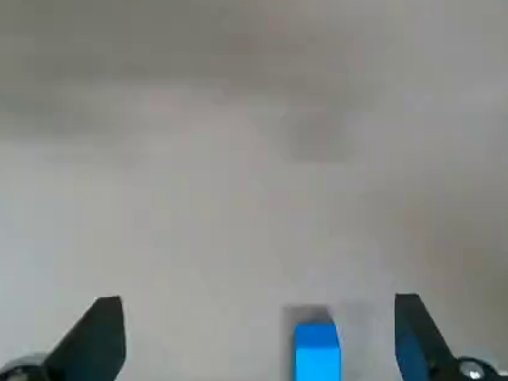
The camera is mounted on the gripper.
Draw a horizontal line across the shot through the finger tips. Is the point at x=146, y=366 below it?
yes
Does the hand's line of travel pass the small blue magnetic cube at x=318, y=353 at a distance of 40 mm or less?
no
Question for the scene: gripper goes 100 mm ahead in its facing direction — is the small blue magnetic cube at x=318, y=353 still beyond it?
no
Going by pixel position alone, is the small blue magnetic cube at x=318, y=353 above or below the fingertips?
below
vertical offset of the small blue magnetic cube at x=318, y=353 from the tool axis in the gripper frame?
down by 51 mm
